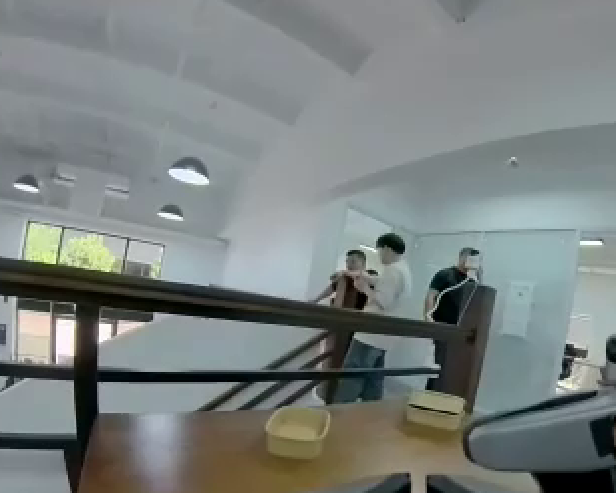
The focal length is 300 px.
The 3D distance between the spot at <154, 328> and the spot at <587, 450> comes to 2.382 m.
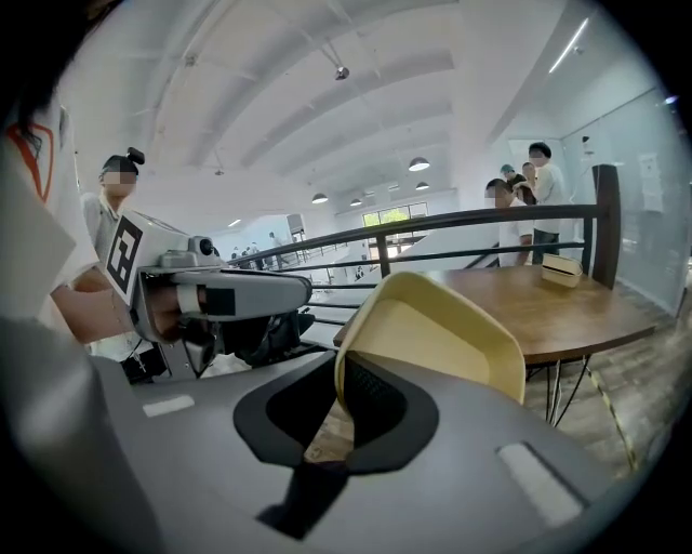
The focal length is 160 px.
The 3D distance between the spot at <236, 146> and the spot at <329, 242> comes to 3.840 m.
